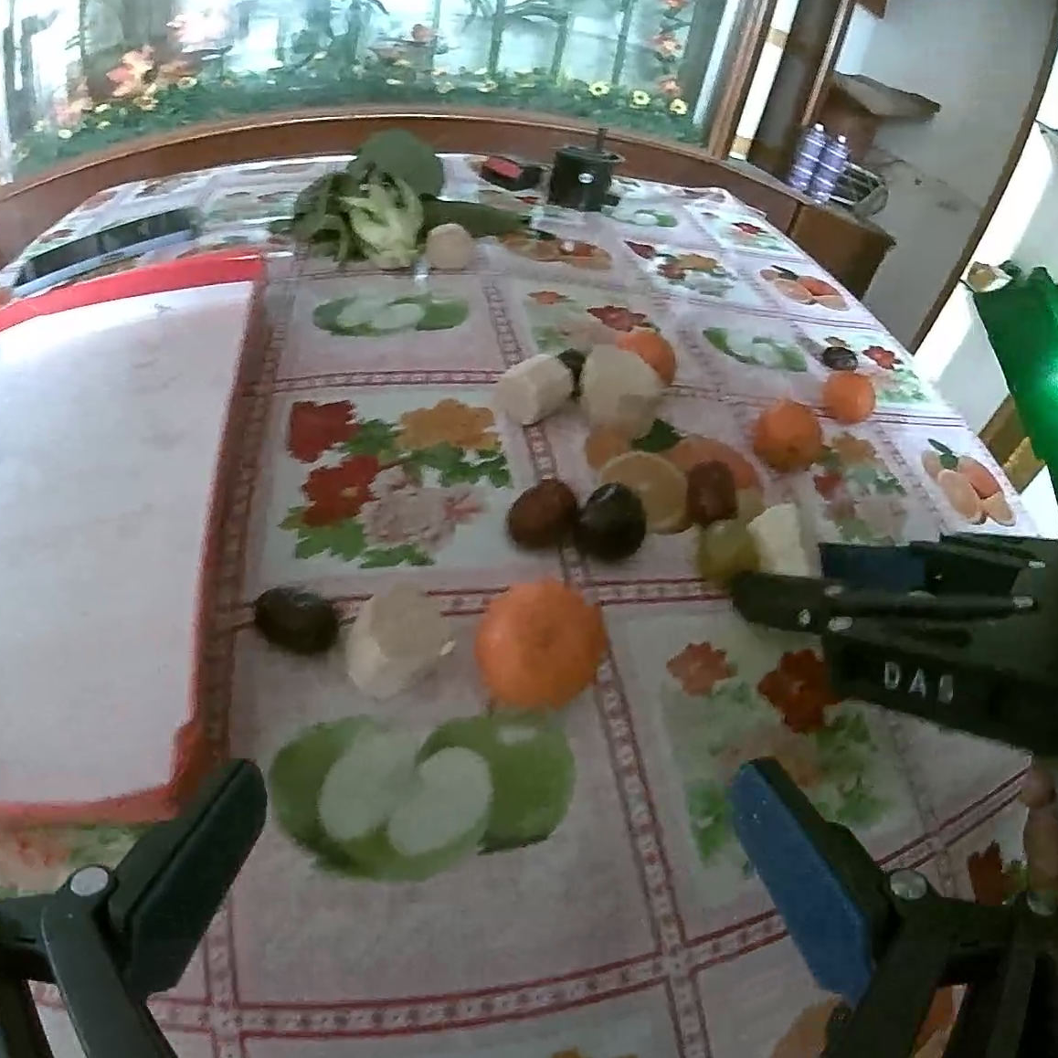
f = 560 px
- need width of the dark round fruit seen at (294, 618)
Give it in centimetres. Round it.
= 2
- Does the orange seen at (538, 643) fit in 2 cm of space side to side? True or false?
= False.
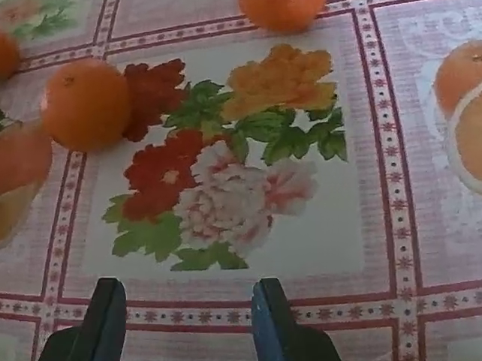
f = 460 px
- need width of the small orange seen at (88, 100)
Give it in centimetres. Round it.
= 3
